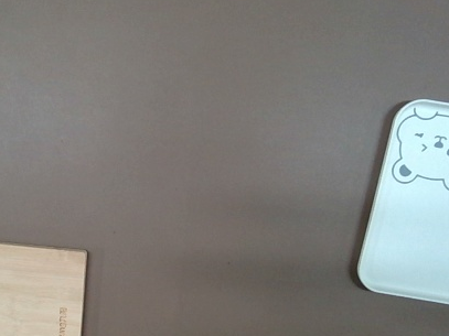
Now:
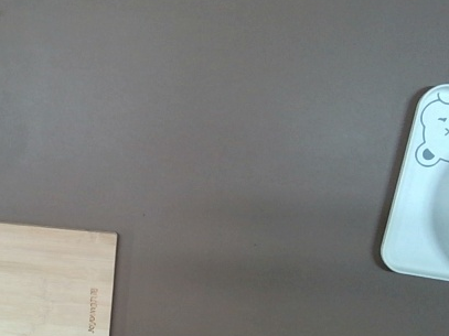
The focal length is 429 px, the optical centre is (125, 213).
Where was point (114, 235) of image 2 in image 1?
[83, 253]
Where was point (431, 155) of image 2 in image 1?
[408, 172]
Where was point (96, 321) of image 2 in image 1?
out of view
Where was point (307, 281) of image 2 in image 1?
[282, 300]
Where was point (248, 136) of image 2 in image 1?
[221, 151]
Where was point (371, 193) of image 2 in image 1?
[347, 210]
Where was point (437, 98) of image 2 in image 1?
[413, 113]
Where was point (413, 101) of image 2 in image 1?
[389, 116]
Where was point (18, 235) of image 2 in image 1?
out of view
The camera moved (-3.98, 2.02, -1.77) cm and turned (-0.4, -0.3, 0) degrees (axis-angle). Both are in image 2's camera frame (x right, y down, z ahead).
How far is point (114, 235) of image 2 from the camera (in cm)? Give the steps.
Same point in image 1: (83, 253)
Lens distortion: small
With the camera's turn undone = (83, 253) rotated by (0.4, 0.3, 0) degrees = (85, 250)
Shift in x = 85 − 114 = -29 px
Pixels from centre = 85 − 125 = -40 px
Depth = (focal length × move right − pixels from centre × move ahead) ÷ shift = (429 × (-3.98) − (-40) × (-1.77)) ÷ (-29) = (-1707.42 − 70.8) ÷ (-29) = -1778.22 ÷ (-29) = 61.3 cm
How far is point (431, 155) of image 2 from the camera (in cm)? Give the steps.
Same point in image 1: (408, 172)
Lens distortion: small
With the camera's turn undone = (408, 172) rotated by (0.4, 0.3, 0) degrees = (411, 169)
Shift in x = 411 − 431 = -20 px
Pixels from centre = 411 − 125 = 286 px
Depth = (focal length × move right − pixels from centre × move ahead) ÷ shift = (429 × (-3.98) − 286 × (-1.77)) ÷ (-20) = (-1707.42 − (-506.22)) ÷ (-20) = -1201.2 ÷ (-20) = 60.1 cm
